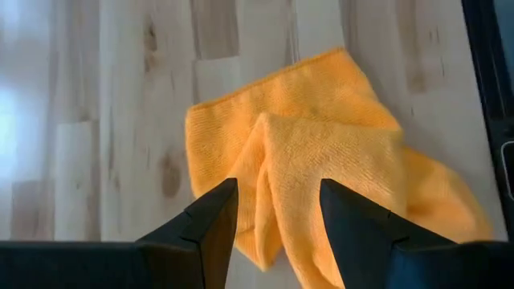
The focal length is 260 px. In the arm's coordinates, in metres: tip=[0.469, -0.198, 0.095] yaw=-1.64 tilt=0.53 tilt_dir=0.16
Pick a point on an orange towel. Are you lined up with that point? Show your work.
Orange towel: pixel (300, 129)
Spot straight below the gripper: (287, 191)
Error right in the picture: about 0.010 m
Error up in the picture: about 0.040 m
Picture right, in the arm's axes = (cos(yaw), sin(yaw)) = (cos(-1.64), sin(-1.64)) = (-0.069, -0.998)
Picture up, in the arm's axes = (-sin(yaw), cos(yaw)) = (0.998, -0.069)
Move = error right * picture right + error up * picture up = 0.010 * (-0.069, -0.998) + 0.040 * (0.998, -0.069) = (0.039, -0.013) m
Goal = tip + move = (0.469, -0.198) + (0.039, -0.013) = (0.508, -0.211) m
Distance to move = sqrt(0.039^2 + (-0.013)^2) = 0.041 m
Lined up (within 0.02 m)? 0.041 >= 0.02, so no
